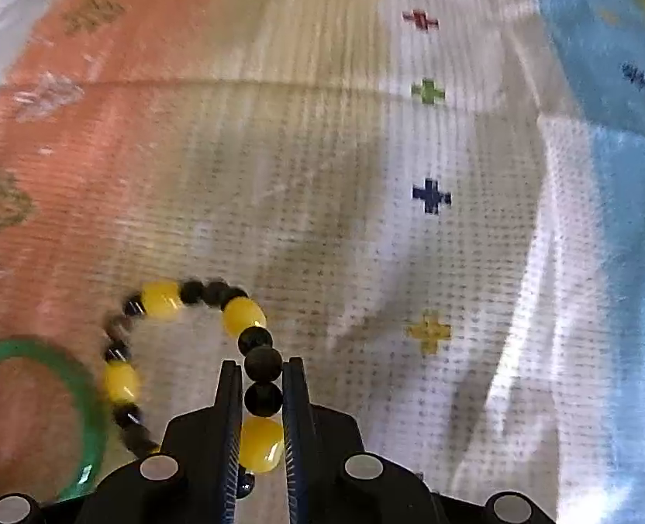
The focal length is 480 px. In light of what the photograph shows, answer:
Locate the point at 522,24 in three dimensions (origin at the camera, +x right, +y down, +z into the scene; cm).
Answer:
(12.3, -14.0, 24.2)

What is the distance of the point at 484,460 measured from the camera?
0.148m

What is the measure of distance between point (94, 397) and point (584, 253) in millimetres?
202

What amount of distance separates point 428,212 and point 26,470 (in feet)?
0.601

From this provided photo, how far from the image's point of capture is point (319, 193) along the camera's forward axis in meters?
0.186

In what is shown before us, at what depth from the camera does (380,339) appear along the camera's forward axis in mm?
164

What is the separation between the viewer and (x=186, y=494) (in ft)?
0.230

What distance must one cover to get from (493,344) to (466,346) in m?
0.011

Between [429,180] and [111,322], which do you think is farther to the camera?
[429,180]

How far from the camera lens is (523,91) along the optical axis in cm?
21.6

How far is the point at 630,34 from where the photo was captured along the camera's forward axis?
25.6cm

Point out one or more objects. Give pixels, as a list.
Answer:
- yellow-and-black bead bracelet (186,370)

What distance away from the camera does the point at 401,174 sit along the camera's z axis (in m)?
0.191

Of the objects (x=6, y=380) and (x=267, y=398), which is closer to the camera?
(x=267, y=398)

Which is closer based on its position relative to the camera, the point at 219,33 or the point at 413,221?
the point at 413,221

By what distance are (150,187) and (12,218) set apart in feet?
0.217

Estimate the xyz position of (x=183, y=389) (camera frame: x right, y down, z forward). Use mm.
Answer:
(-47, 44, 154)

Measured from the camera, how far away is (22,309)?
0.161 meters
